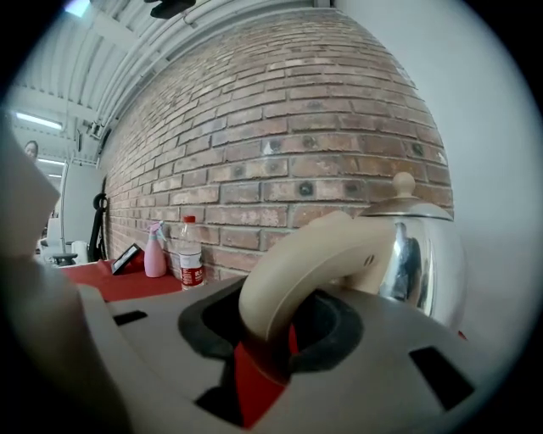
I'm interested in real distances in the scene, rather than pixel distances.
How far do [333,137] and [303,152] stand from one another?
0.083 metres

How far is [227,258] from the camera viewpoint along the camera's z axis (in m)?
0.329

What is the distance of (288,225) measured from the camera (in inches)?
11.31

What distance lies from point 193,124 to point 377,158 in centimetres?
59.6

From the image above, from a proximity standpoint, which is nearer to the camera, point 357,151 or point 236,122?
point 357,151

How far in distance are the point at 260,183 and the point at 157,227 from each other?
40.8 centimetres

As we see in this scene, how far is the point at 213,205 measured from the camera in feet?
1.134

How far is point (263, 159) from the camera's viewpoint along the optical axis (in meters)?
0.305

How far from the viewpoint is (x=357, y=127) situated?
241 millimetres

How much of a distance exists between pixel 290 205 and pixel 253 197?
0.094 meters

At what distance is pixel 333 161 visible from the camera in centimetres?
26.0

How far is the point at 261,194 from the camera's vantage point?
0.306 meters

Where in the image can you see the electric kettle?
(424, 253)

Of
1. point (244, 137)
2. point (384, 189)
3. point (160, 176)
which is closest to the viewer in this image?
point (384, 189)

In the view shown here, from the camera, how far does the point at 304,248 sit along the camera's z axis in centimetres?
6.8

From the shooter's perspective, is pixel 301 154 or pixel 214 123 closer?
pixel 301 154

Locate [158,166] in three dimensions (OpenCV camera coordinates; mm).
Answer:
(-499, -216, 441)

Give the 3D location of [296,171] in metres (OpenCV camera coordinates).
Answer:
(0.059, -0.100, 0.283)
